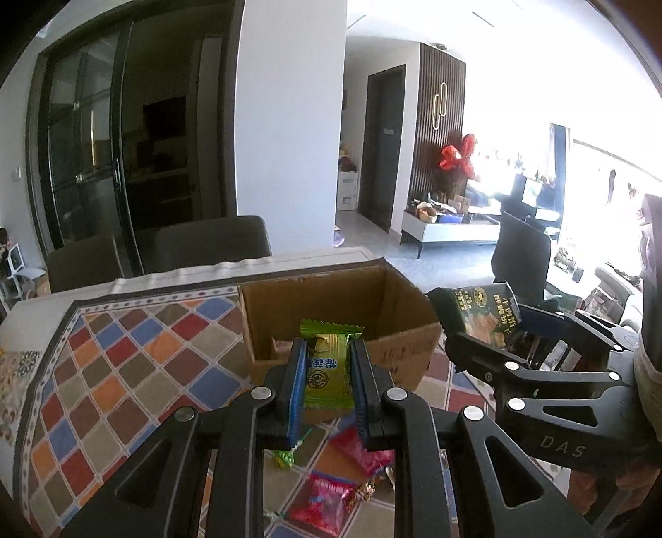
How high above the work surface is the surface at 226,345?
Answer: ~0.0 in.
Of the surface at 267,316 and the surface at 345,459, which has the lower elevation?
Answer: The surface at 345,459.
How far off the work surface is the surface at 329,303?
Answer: ~4.0 in.
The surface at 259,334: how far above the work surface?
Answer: ~2.5 in.
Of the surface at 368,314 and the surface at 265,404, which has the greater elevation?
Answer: The surface at 265,404.
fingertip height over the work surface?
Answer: ~9.4 in.
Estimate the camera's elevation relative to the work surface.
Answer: ~13.3 in.
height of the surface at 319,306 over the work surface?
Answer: ~3.9 in.
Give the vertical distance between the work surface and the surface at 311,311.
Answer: ~3.6 in.
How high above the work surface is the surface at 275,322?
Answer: ~3.3 in.
